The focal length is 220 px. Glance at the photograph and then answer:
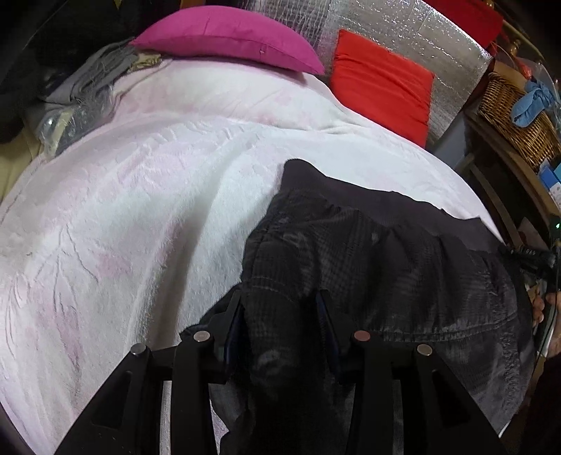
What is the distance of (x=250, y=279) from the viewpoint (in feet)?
0.381

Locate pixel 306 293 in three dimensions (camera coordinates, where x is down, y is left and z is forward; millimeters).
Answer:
(32, -16, 122)

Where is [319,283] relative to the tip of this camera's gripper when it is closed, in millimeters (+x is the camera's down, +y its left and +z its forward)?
(-7, -25, 0)

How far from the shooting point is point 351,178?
0.956 ft

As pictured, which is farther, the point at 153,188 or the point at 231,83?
the point at 231,83

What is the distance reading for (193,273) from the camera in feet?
0.501

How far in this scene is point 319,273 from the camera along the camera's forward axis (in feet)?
0.440

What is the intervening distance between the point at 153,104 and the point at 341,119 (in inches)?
15.32

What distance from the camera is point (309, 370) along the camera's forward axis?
91 millimetres

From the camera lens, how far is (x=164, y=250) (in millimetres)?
154

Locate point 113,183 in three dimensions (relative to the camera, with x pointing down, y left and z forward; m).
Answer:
(-0.062, 0.186, 0.182)

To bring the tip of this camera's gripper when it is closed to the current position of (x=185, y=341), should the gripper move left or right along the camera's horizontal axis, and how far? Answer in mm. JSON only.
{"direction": "left", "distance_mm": 36}

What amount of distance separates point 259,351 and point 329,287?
0.064 meters

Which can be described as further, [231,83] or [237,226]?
[231,83]

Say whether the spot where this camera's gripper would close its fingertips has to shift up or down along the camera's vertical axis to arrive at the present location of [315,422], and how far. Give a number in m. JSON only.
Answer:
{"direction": "down", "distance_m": 0.049}

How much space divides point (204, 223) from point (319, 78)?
65.5 centimetres

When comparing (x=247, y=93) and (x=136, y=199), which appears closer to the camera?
(x=136, y=199)

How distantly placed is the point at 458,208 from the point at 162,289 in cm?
58.1

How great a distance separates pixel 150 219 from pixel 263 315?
0.462ft

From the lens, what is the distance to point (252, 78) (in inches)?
12.55

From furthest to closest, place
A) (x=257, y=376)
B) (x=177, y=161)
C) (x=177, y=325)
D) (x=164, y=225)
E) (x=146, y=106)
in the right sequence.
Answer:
(x=146, y=106)
(x=177, y=161)
(x=164, y=225)
(x=177, y=325)
(x=257, y=376)

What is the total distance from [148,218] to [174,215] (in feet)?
0.085

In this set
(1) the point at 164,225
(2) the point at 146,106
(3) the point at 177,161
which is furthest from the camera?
(2) the point at 146,106

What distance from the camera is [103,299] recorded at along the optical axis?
120 mm

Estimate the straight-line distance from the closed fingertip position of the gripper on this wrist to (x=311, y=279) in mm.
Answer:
22

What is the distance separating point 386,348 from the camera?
0.216ft

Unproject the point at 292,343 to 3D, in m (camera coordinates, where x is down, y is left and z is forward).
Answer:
(0.049, -0.006, 0.093)
